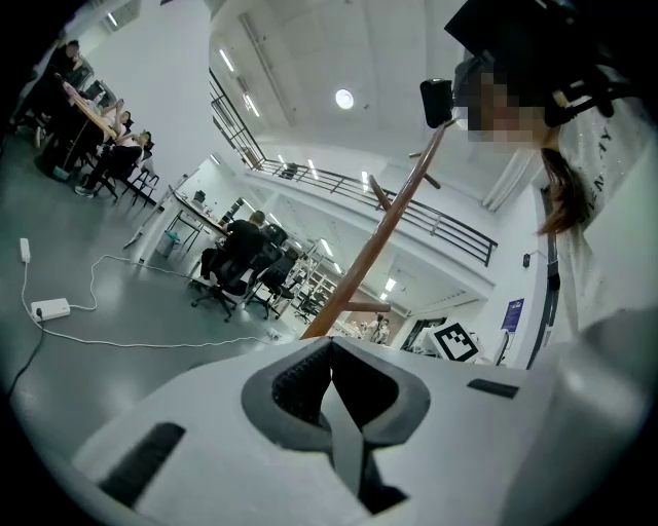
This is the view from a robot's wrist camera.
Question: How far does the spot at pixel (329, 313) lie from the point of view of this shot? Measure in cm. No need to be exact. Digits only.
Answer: 26

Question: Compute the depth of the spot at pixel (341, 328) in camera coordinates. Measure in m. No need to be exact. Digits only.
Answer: 4.60

